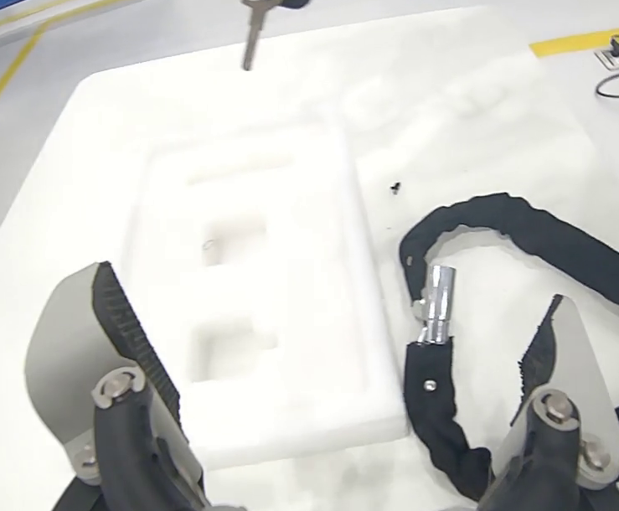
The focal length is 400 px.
(1) is the key at (252, 28) closer than 560 millimeters to the camera
Solution: Yes
(2) What is the depth separation between the spot at (348, 296) and the spot at (612, 113), the farther of the two? Use millimetres.
Solution: 851 millimeters
(3) I want to know how far the spot at (270, 43) is from the camera. Use millimetres.
Solution: 561 millimeters
(4) the depth at the spot at (466, 497)? Use millimetres.
Solution: 198 millimeters
(5) 3100 millimeters: is the spot at (387, 13) farther than that from the camera?
Solution: No
(6) Estimate depth: the spot at (348, 373). Use millimetres.
Solution: 230 millimeters
